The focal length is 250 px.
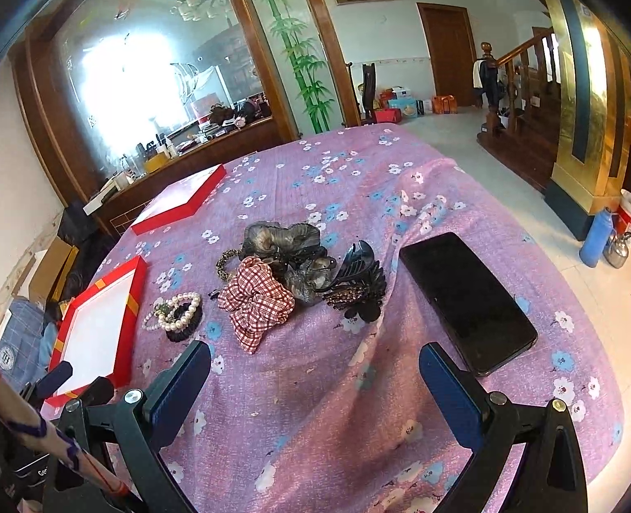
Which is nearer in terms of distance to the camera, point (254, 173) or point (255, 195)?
point (255, 195)

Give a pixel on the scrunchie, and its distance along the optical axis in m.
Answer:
(256, 305), 0.241 m

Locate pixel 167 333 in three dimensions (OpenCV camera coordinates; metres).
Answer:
(-0.206, 0.104, 0.295)

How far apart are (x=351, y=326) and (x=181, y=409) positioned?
0.18 meters

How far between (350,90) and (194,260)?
0.77 meters

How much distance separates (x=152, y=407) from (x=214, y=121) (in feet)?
3.46

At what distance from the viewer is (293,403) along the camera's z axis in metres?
0.19

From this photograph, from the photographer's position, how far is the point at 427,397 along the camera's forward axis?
157 mm

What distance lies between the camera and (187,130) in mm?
942

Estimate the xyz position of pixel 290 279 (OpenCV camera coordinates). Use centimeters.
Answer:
(-2.5, 2.3, 25.8)

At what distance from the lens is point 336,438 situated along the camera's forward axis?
0.512 feet

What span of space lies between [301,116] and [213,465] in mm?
1111

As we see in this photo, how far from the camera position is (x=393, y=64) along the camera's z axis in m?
2.98

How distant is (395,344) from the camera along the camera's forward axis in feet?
0.64

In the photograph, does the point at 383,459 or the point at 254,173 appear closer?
the point at 383,459

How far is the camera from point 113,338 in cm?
33.1

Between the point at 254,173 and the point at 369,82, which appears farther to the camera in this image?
the point at 369,82

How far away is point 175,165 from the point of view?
88.3 centimetres
